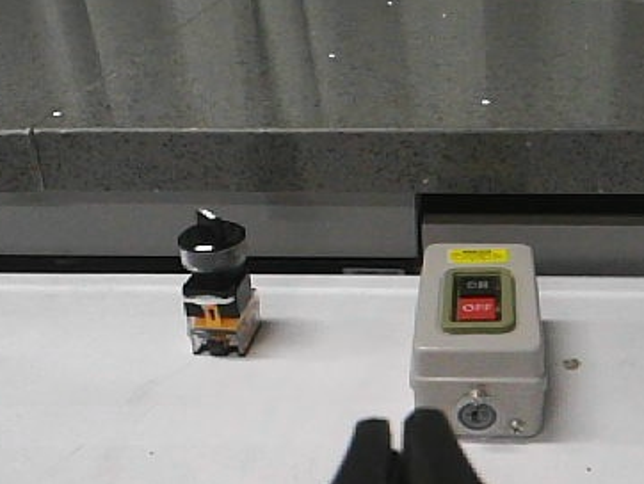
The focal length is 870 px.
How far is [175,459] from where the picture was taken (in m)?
0.398

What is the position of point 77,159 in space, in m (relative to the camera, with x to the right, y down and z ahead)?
(-0.142, -0.048, 0.526)

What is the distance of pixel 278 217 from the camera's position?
0.535 meters

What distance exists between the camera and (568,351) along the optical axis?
1.460 ft

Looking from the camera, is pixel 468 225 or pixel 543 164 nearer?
pixel 543 164

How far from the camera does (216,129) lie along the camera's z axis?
0.508 m

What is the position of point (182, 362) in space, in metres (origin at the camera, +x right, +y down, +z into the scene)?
(-0.073, 0.063, 0.469)

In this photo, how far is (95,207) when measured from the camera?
0.551 meters

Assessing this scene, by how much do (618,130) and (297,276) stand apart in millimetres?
208

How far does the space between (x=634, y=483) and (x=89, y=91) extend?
41.9cm

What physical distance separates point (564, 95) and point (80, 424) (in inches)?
13.04

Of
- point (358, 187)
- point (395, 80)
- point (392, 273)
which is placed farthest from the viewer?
point (395, 80)

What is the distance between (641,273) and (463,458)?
0.449 meters

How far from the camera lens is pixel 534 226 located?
0.509 metres

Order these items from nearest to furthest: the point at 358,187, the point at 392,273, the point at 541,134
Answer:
1. the point at 541,134
2. the point at 358,187
3. the point at 392,273

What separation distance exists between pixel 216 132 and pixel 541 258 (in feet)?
0.675

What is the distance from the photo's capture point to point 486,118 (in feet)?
1.637

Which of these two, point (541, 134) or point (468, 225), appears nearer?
point (541, 134)

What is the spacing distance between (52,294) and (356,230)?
7.38 inches

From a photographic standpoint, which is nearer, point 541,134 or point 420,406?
point 420,406

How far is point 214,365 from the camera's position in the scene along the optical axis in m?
0.463

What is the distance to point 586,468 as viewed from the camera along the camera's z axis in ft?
1.202

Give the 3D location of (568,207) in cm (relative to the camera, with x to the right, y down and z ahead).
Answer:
(14.5, -2.1, 50.8)
